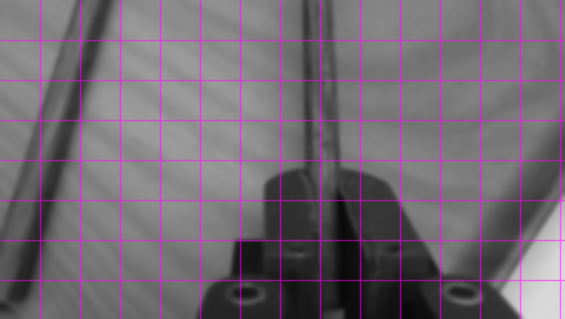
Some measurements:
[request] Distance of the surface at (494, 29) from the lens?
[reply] 14 centimetres
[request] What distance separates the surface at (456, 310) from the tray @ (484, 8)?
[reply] 10 centimetres
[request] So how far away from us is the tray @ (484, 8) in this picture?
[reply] 14 centimetres
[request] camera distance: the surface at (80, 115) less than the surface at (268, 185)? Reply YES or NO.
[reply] NO
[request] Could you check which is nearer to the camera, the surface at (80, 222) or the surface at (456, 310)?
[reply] the surface at (456, 310)
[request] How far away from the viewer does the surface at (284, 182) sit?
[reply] 9 centimetres
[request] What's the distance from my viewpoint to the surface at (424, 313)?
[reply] 7 centimetres
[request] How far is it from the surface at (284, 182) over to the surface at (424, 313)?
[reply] 4 centimetres
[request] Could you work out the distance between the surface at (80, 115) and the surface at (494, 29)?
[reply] 11 centimetres
